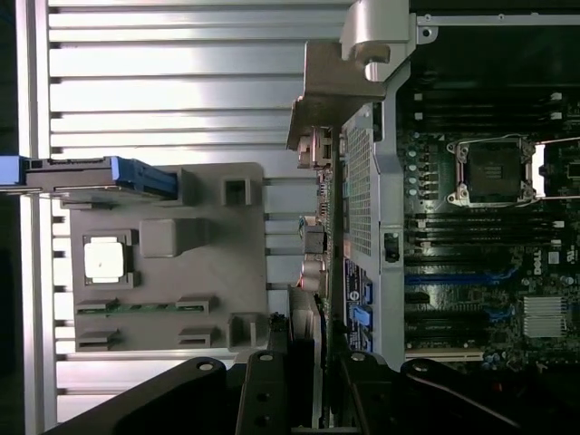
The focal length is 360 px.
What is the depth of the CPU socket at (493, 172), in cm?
38.9
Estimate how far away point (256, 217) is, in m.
0.403
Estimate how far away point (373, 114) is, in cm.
25.3
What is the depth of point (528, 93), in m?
0.383
